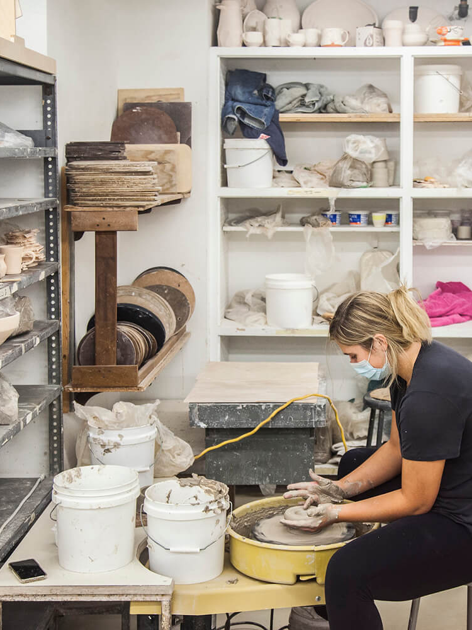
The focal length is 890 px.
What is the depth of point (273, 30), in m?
4.742
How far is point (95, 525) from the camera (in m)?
2.547
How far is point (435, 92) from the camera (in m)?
4.789
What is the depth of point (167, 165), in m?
4.012
